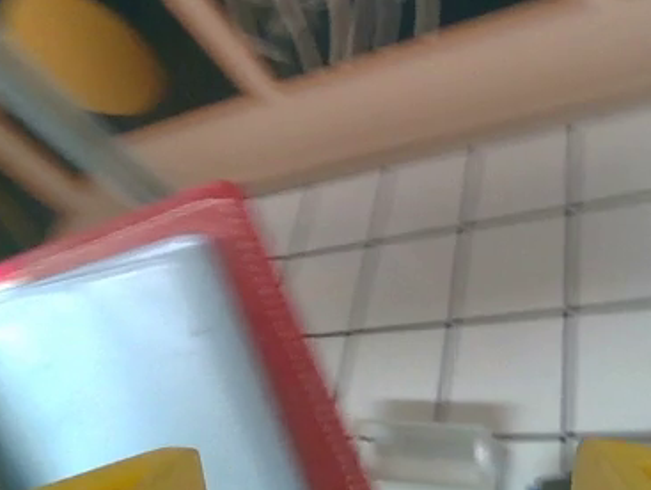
I'd like to know how much farther the spot at pixel x=488, y=142 is than the spot at pixel x=307, y=370 from where the camera is. Give it in meters. Round it. Answer in JSON.
Answer:
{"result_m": 0.52}
Where along the depth axis is the spot at pixel x=552, y=444, counting from the camera in meters? Round it. Answer in JSON.
Answer:
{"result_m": 0.48}
Relative to the camera, is the spot at pixel x=96, y=130 farther off than the spot at pixel x=529, y=343? Answer in JSON.
Answer:
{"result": true}
